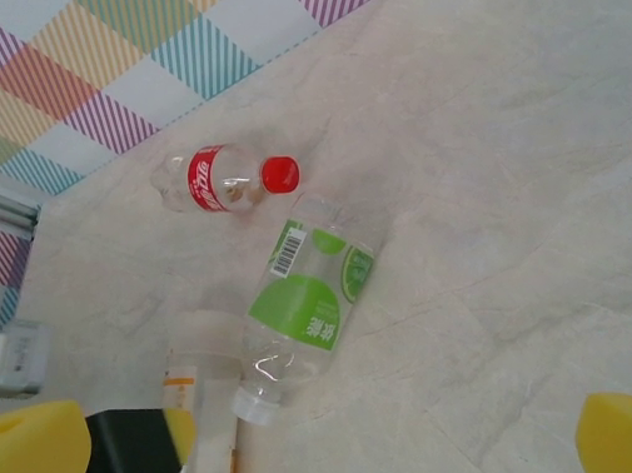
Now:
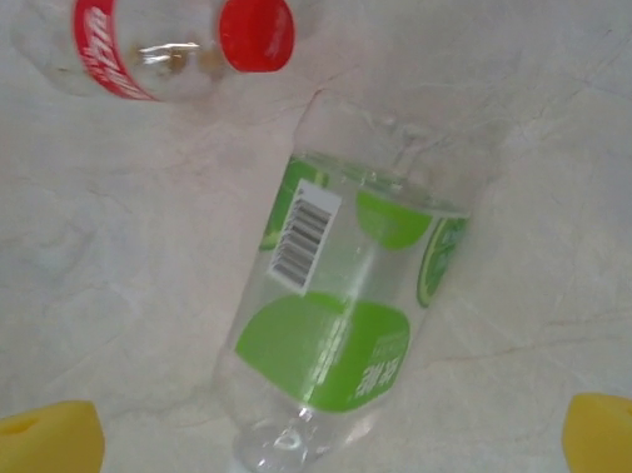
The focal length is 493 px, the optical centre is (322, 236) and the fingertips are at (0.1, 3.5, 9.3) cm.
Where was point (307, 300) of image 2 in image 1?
[287, 280]
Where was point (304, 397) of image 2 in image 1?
[280, 329]
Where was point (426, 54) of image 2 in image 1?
[361, 187]
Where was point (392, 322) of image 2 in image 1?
[327, 295]
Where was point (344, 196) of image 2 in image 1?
[308, 231]
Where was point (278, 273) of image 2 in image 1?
[275, 270]
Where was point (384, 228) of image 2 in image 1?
[323, 244]
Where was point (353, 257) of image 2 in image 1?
[309, 257]
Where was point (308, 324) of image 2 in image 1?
[286, 291]
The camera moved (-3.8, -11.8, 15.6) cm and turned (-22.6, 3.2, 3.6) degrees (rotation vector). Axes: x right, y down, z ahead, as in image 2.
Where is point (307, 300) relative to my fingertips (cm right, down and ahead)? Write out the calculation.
In image 1: (287, 280)
Lens distortion: small
With the camera's turn undone = (287, 280) rotated by (22.6, -3.2, -3.6) degrees = (253, 84)
Disparity in y = 84 - 300 = -216 px
Pixels from centre = 84 - 236 = -152 px
Depth = (focal length · move down - pixels from centre · move ahead) / disparity = (493 · (-11.8) - (-152) · 15.6) / (-216) = (-5817.4 - (-2371.2)) / (-216) = -3446.2 / (-216) = 16.0 cm
Right of the camera = (x - centre x) · depth / focal length = (307 - 322) · 16.0 / 493 = -0.5 cm
Down from the camera = (y - centre y) · depth / focal length = (300 - 236) · 16.0 / 493 = 2.1 cm
From the fingertips = (right, down, depth) - fingertips = (-0.5, 2.1, 16.0) - (0.1, 3.5, 9.3) = (-0.6, -1.4, 6.7) cm
Between the fingers? no
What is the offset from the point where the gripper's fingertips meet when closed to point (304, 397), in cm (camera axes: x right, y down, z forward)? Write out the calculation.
In image 1: (280, 329)
Lens distortion: small
With the camera's turn undone = (280, 329) rotated by (22.6, -3.2, -3.6) degrees = (251, 135)
Disparity in y = 135 - 397 = -262 px
Pixels from centre = 135 - 236 = -101 px
Depth = (focal length · move down - pixels from centre · move ahead) / disparity = (493 · (-11.8) - (-101) · 15.6) / (-262) = (-5817.4 - (-1575.6)) / (-262) = -4241.8 / (-262) = 16.2 cm
Right of the camera = (x - centre x) · depth / focal length = (304 - 322) · 16.2 / 493 = -0.6 cm
Down from the camera = (y - centre y) · depth / focal length = (397 - 236) · 16.2 / 493 = 5.3 cm
From the fingertips = (right, down, depth) - fingertips = (-0.6, 5.3, 16.2) - (0.1, 3.5, 9.3) = (-0.7, 1.8, 6.9) cm
Between the fingers? no
